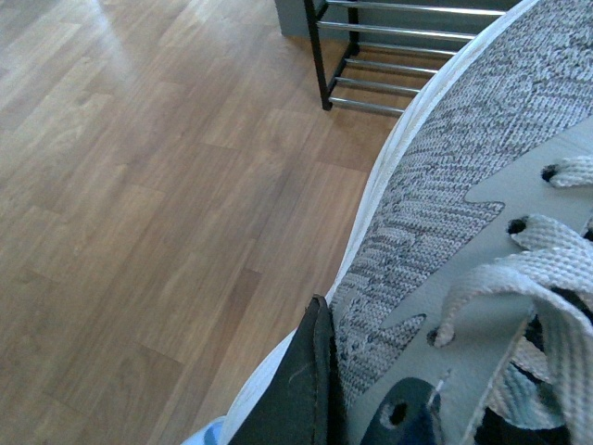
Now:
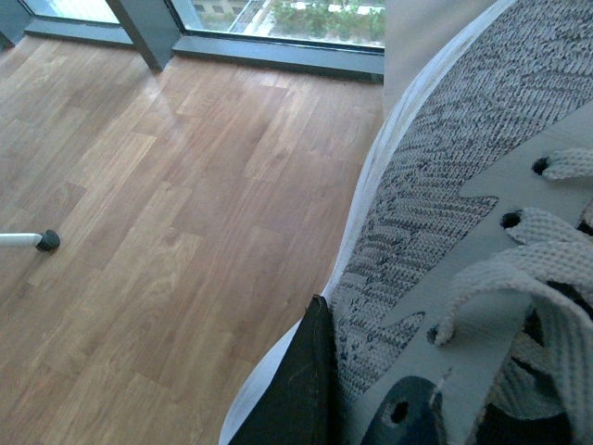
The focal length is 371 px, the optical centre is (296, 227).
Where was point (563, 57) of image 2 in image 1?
moved
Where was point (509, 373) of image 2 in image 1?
on the gripper
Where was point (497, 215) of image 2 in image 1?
moved
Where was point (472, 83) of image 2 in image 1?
moved
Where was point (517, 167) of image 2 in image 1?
moved
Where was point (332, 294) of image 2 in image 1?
on the gripper
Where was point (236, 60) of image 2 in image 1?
hidden
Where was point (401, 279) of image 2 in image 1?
on the gripper
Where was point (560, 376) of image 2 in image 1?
on the gripper
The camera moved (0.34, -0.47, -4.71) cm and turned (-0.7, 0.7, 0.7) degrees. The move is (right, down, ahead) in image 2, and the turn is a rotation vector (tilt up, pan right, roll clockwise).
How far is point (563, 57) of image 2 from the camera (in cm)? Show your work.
Same point in image 1: it moved, so can't triangulate
Depth by eye ~ 8.3 cm
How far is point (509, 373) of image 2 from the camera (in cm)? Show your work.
Same point in image 1: it moves with the camera, so can't triangulate
Depth by eye ~ 6.0 cm
